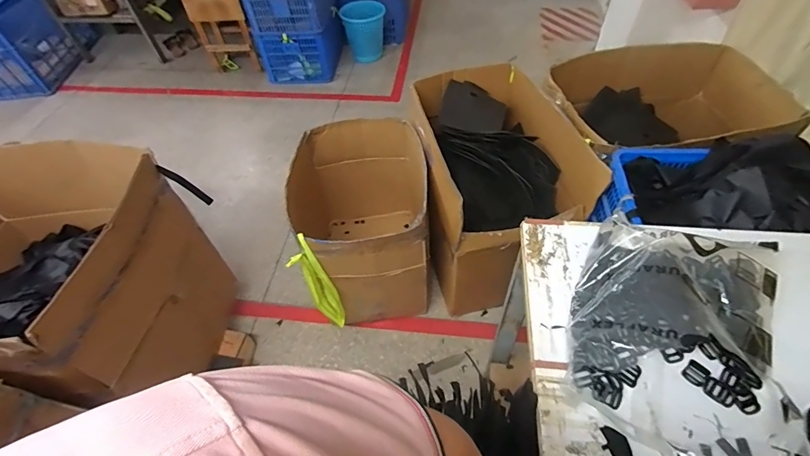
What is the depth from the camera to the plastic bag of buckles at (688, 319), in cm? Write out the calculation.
Edge pixels: (566, 336), (774, 336)
Actual span parallel to the image plane: about 28.4 cm
Span in the image = 774 - 566 = 208 px
Focal length: about 390 px
Depth = focal length * actual span / span in the image = 390 * 28.4 / 208 = 53.2 cm
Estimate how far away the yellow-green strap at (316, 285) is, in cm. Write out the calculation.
Edge pixels: (296, 239), (345, 319)
Actual span parallel to the image plane: about 27.9 cm
Span in the image = sqrt((345 - 296)^2 + (319 - 239)^2) = 94 px
Depth = focal length * actual span / span in the image = 390 * 27.9 / 94 = 115.8 cm
